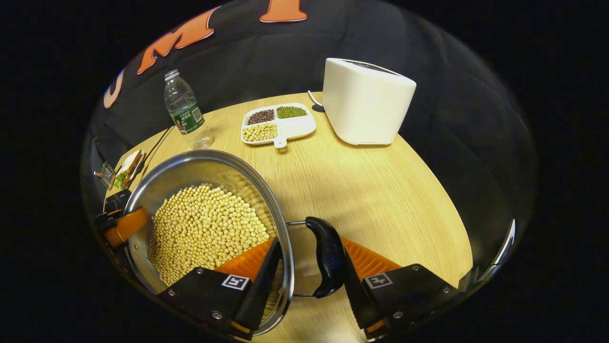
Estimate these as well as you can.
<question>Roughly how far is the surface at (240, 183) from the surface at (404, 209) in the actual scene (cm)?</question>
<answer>approximately 22.6 cm</answer>
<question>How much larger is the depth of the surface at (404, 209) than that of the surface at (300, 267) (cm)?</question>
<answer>approximately 3.7 cm</answer>
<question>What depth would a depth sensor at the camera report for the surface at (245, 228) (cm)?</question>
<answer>approximately 16.2 cm</answer>
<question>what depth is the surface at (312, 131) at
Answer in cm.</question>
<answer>approximately 27.1 cm</answer>
